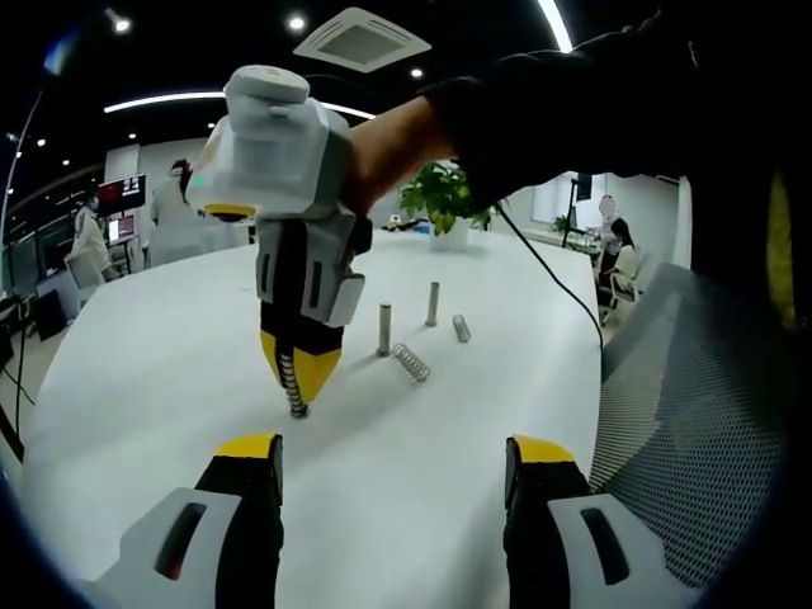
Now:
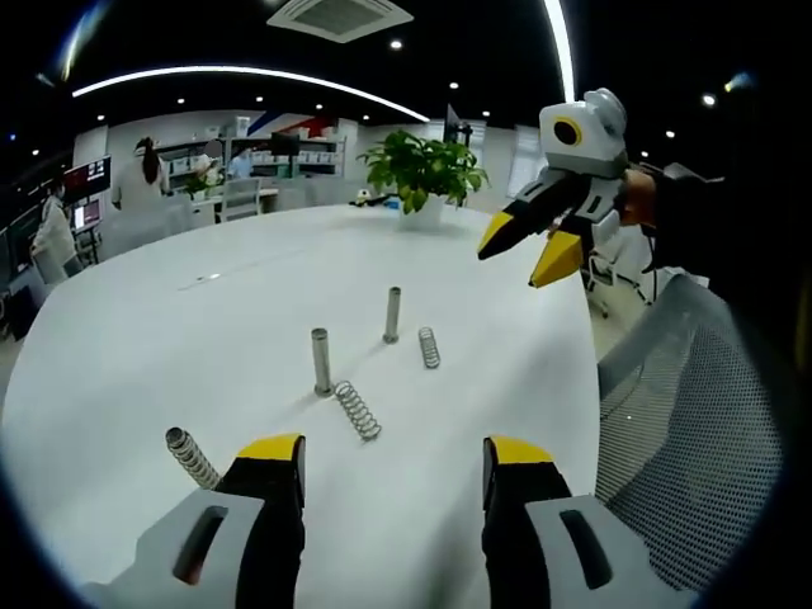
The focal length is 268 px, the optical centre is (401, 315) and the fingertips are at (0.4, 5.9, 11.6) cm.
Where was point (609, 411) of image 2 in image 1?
[609, 387]
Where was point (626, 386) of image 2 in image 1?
[622, 367]
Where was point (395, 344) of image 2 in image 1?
[434, 328]
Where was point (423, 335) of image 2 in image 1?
[456, 321]
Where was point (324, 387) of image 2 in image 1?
[383, 350]
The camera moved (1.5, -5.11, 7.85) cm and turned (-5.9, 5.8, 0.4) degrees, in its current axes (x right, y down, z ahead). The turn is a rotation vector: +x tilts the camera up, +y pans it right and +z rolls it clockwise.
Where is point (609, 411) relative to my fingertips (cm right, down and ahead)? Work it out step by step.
Match in image 1: (609, 387)
Lens distortion: too large to triangulate
Estimated depth ≈ 20.5 cm
Right of the camera ≈ 21.9 cm
Down from the camera ≈ 10.1 cm
Offset = (right, down, depth) − fingertips = (21.9, 10.1, 20.5) − (0.4, 5.9, 11.6) = (21.5, 4.2, 8.9) cm
If I closed now, would that point be between the fingertips? no
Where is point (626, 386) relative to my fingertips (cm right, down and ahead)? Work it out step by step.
Match in image 1: (622, 367)
Lens distortion: too large to triangulate
Estimated depth ≈ 20.8 cm
Right of the camera ≈ 24.6 cm
Down from the camera ≈ 7.7 cm
Offset = (right, down, depth) − fingertips = (24.6, 7.7, 20.8) − (0.4, 5.9, 11.6) = (24.2, 1.8, 9.2) cm
If I closed now, would that point be between the fingertips? no
